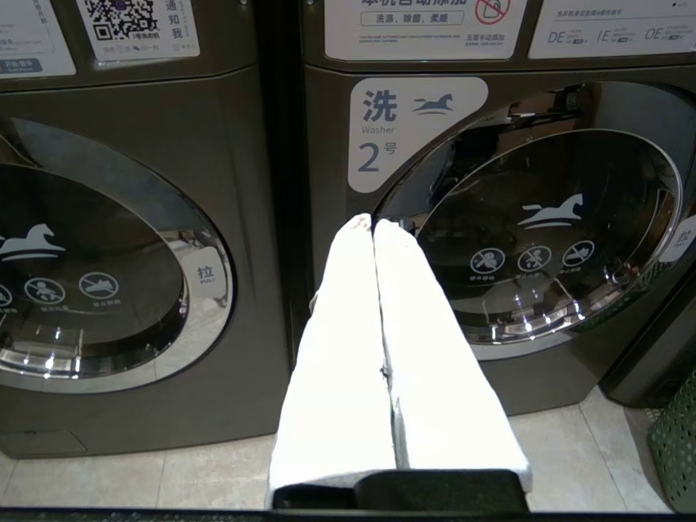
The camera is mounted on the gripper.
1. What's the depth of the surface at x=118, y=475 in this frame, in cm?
102.0 centimeters or so.
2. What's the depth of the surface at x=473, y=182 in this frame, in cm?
About 62.5 centimeters from the camera.
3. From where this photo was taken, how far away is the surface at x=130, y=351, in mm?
Approximately 791 millimeters.
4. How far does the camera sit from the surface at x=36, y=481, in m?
1.008 meters or so.
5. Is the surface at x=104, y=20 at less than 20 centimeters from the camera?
No.
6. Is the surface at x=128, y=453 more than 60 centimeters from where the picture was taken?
Yes.
